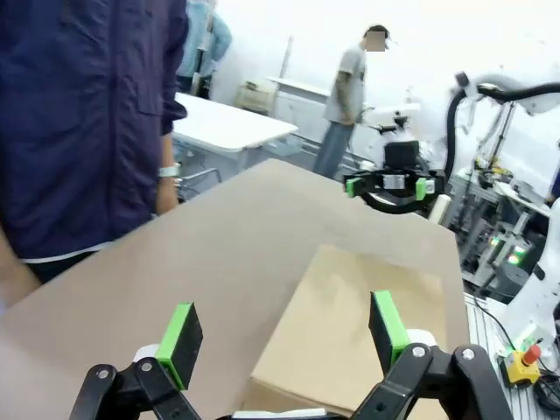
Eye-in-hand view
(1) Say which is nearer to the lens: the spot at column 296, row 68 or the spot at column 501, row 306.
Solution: the spot at column 501, row 306
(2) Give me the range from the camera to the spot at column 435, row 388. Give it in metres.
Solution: approx. 0.09 m
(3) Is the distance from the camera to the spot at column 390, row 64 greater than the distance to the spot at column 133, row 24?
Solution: yes
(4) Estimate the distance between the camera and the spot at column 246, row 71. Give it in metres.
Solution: approx. 3.89 m
